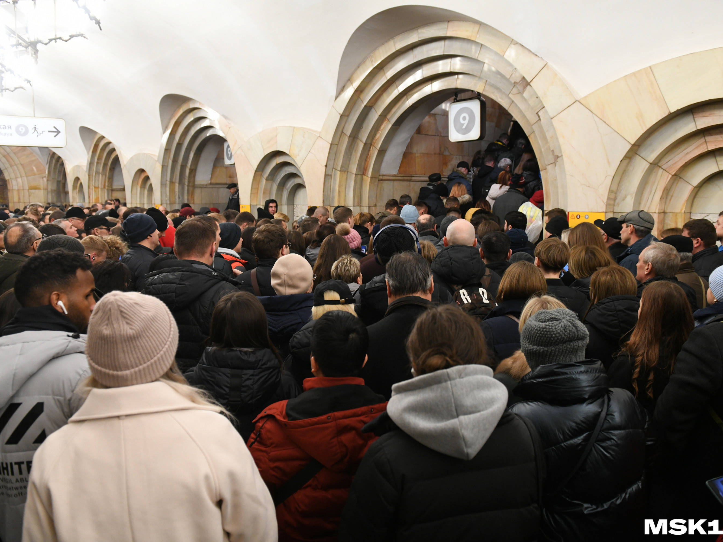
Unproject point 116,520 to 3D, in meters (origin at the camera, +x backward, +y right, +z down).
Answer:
(-1.24, -0.55, 0.56)

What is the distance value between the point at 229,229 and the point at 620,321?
10.9ft

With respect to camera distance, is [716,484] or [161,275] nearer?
[716,484]

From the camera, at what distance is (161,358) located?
1.32 meters

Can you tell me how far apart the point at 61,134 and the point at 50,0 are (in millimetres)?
3016

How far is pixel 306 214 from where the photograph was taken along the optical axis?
946 centimetres

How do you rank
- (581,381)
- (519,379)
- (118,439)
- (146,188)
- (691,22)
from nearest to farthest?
(118,439), (581,381), (519,379), (691,22), (146,188)

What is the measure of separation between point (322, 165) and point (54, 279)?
8221mm

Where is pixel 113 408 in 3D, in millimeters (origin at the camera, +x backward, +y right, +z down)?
(-1258, -567, 315)

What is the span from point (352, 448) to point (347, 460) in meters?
0.05

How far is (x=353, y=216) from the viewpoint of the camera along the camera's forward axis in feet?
31.0

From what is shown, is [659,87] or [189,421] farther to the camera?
[659,87]

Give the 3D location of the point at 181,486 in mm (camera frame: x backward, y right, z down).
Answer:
(-1245, -408, 490)

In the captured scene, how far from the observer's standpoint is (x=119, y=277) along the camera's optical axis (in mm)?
3052

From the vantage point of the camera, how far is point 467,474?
1384 mm

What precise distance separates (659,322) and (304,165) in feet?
28.6

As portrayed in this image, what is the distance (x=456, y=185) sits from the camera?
8349 mm

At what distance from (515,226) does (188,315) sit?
3.53 meters

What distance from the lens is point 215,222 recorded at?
3.40 meters

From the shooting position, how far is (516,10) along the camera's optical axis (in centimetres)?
630

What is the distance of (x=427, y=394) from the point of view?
1.38 meters

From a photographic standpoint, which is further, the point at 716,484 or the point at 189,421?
the point at 716,484

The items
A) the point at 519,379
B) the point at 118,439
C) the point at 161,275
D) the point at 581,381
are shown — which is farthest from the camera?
the point at 161,275
